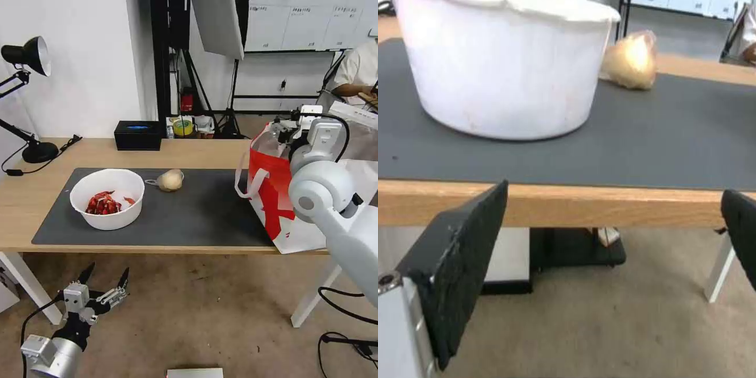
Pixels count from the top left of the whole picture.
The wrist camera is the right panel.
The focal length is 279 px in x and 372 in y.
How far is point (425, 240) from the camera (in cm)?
8.7
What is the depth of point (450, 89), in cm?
25.0
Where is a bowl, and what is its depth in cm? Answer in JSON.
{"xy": [500, 65], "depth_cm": 23.5}
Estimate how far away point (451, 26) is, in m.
0.221
